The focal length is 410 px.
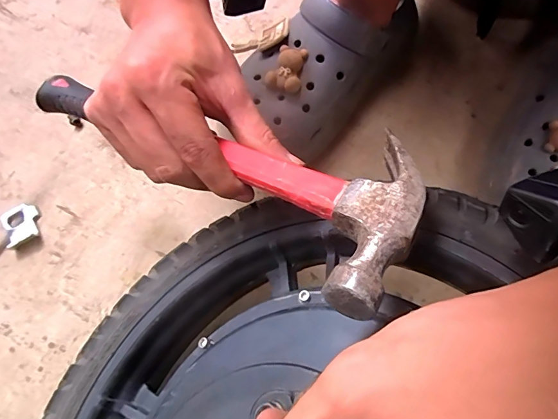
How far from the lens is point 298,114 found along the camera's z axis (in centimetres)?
36.9

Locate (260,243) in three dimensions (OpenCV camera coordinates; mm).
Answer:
(-11, 23, 280)

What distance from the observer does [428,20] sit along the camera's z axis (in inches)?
18.07

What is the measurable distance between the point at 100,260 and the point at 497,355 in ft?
1.172

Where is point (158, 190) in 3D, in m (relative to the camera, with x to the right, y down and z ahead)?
(-0.113, -0.019, 0.407)

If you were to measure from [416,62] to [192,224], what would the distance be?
11.76 inches

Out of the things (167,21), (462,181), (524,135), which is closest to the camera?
(167,21)

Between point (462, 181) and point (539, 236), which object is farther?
point (462, 181)

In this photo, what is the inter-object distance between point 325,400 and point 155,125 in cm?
16.3

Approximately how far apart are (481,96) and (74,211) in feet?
1.406

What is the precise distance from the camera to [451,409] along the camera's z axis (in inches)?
3.66

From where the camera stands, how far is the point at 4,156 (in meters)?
0.433

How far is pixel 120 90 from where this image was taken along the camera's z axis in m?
0.213

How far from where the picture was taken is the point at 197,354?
259 millimetres

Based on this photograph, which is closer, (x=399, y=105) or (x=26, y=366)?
(x=26, y=366)

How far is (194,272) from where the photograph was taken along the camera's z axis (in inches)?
11.42

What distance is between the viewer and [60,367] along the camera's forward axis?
0.356m

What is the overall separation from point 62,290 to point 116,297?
0.157 feet

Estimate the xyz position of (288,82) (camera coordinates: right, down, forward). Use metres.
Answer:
(0.010, -0.116, 0.365)

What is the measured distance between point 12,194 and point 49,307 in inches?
4.70

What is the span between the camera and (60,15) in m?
0.492

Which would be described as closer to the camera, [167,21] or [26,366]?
[167,21]

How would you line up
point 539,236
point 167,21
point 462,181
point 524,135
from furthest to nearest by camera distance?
point 462,181, point 524,135, point 167,21, point 539,236
